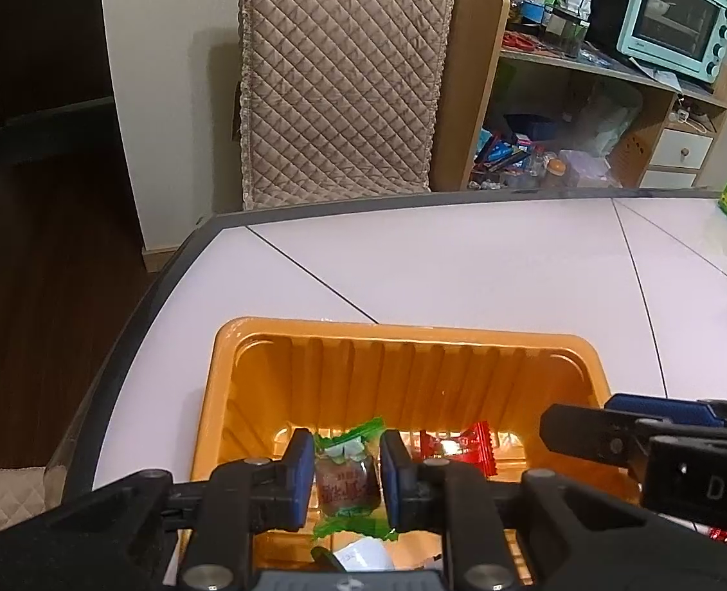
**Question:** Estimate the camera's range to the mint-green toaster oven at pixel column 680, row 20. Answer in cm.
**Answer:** about 92.3 centimeters

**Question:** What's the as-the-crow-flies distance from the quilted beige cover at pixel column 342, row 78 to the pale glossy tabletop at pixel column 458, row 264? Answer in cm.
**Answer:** about 67.3 centimeters

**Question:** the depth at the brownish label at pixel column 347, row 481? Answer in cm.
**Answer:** about 14.0 centimeters

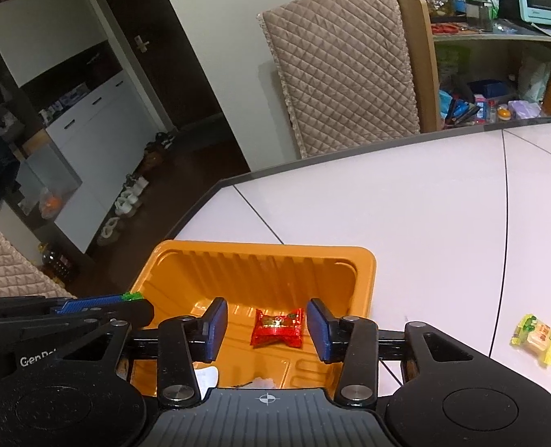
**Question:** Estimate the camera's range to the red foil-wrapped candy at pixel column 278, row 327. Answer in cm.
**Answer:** about 24.7 centimeters

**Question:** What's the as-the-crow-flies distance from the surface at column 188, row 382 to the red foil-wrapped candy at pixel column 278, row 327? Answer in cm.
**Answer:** about 19.6 centimeters

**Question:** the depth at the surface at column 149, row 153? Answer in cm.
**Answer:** about 251.0 centimeters

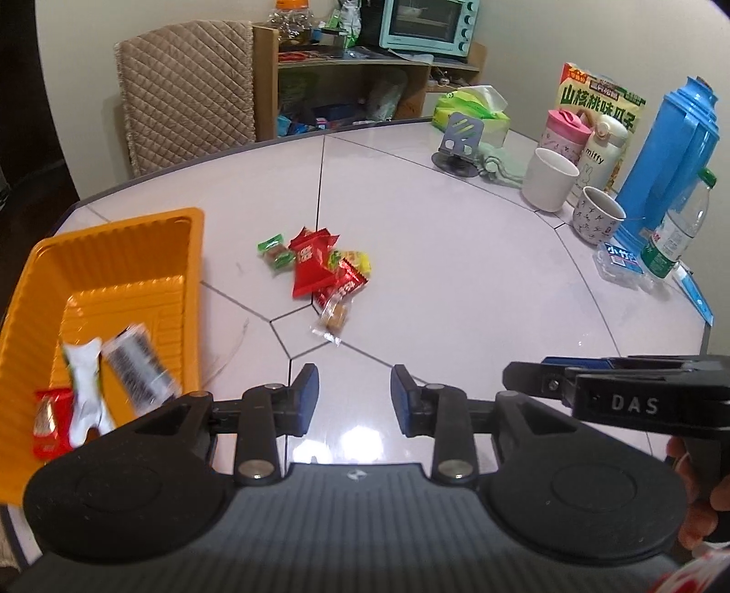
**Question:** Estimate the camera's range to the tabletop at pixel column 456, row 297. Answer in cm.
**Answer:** about 35.4 centimeters

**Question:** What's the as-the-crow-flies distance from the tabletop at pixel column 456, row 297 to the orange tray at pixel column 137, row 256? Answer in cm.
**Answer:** about 34.1 centimeters

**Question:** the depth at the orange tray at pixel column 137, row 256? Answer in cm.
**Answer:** about 29.7 centimeters

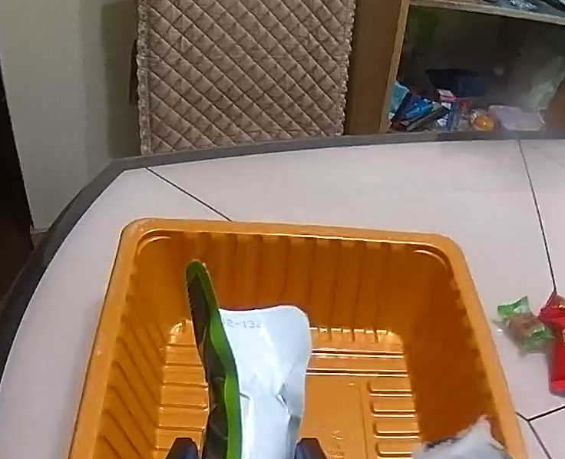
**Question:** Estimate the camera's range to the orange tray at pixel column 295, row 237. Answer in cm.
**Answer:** about 35.6 centimeters

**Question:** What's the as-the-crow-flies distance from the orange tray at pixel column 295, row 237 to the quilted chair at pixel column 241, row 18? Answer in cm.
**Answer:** about 81.8 centimeters

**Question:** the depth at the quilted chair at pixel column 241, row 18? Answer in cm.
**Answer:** about 105.6 centimeters

